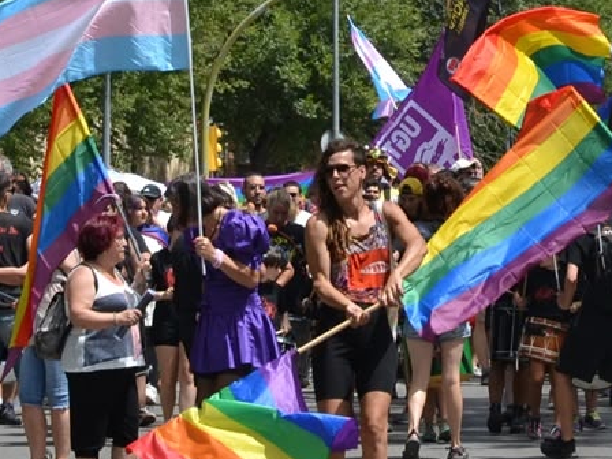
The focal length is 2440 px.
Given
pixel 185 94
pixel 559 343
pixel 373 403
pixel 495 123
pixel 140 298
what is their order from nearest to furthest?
pixel 373 403 → pixel 140 298 → pixel 559 343 → pixel 185 94 → pixel 495 123

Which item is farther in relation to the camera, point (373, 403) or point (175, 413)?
point (175, 413)

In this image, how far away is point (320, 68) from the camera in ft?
194

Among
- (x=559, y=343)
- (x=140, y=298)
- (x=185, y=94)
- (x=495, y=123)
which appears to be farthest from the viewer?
(x=495, y=123)

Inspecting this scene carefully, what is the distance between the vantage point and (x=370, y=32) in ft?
192

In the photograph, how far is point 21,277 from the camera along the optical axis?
576 inches

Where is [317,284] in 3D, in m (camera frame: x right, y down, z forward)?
(0.05, 0.24, 10.79)

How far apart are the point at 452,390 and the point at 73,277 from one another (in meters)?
3.45

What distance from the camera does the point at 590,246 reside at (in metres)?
14.9

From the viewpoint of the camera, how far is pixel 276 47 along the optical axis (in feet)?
192

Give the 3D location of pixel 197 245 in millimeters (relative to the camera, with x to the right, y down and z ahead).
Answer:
(-518, 75, 11647)

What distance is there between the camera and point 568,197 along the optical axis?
1162 centimetres

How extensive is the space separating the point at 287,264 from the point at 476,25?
12.0 metres

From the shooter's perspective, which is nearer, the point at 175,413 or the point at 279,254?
the point at 279,254

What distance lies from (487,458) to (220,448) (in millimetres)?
4637

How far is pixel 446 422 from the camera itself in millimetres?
16032

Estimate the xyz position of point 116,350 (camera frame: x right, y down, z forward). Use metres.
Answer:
(-0.94, 0.60, 12.18)

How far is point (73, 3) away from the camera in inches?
497

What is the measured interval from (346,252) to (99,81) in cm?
3374

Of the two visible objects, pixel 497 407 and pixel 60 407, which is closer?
pixel 60 407

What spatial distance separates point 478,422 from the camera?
57.5 ft

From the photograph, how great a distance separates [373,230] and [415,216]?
13.9 ft

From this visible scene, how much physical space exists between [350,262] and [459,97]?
1263 centimetres
